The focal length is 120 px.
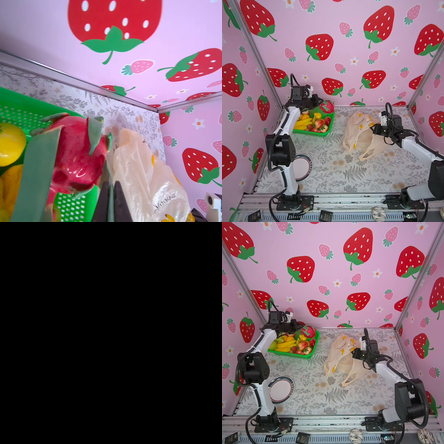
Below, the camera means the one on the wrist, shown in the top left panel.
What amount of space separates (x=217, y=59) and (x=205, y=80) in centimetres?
15.5

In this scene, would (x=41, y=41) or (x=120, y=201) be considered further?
(x=41, y=41)

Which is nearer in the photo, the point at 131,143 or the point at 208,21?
the point at 208,21

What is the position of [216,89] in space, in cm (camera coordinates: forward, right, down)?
(62.3, 52.8, -10.1)

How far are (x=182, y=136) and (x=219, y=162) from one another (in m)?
0.206

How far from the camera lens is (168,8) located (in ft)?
0.726

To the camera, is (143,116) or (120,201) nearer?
(120,201)

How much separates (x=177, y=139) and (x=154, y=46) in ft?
2.171

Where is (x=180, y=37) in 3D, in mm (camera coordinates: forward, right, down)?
(286, 156, -155)

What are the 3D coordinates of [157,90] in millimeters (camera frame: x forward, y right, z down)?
(559, 209, -85)

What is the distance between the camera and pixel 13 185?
0.165m

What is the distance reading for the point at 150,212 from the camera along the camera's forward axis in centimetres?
28.7

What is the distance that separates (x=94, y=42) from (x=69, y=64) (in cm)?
9.4

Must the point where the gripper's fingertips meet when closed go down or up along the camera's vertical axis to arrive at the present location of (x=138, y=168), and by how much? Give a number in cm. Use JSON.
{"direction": "down", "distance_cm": 9.4}

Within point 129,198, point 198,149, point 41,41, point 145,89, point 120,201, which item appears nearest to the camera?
point 120,201

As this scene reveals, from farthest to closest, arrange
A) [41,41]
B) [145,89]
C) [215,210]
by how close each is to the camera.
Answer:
[145,89]
[215,210]
[41,41]

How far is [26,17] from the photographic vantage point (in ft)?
0.686

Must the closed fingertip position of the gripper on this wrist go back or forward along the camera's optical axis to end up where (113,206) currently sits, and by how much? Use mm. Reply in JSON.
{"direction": "back", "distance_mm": 23}

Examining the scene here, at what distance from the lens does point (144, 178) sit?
0.318 meters

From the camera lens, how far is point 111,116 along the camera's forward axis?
0.451 metres

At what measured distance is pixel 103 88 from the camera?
1.560ft

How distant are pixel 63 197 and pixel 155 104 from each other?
2.228 ft

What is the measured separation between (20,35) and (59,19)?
8.1 centimetres

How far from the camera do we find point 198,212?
0.362 meters

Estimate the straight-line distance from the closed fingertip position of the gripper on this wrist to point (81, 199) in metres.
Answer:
0.161

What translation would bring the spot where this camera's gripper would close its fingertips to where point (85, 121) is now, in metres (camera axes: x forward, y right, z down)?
(0.036, -0.026, -0.045)

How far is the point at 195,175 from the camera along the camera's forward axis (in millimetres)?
695
